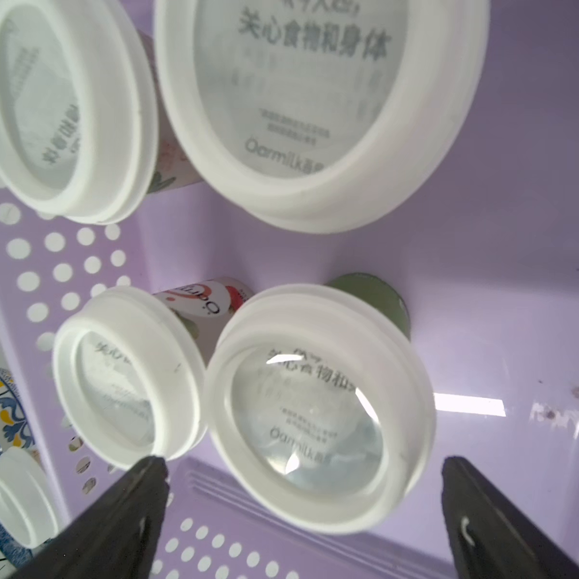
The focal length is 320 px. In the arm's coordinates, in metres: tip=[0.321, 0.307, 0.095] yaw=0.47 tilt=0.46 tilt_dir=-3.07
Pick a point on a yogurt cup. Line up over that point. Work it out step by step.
Yogurt cup: pixel (319, 410)
Where the gripper would land: (317, 452)
Gap right in the image ≈ -0.001 m
Gap up in the image ≈ 0.014 m
Image right, in the arm's axes = (cos(yaw), sin(yaw)) = (cos(0.47), sin(0.47)) = (0.892, 0.453)
Image up, in the arm's axes = (-sin(yaw), cos(yaw)) = (-0.453, 0.892)
Move = gap right × image right + gap up × image up = -0.001 × (0.892, 0.453) + 0.014 × (-0.453, 0.892) = (-0.007, 0.012) m
Target = tip + move = (0.321, 0.307) + (-0.007, 0.012) = (0.314, 0.319) m
Distance to move = √((-0.007)² + 0.012²) = 0.014 m
Lined up before moving (within 0.02 m)? 0.014 < 0.02, so yes
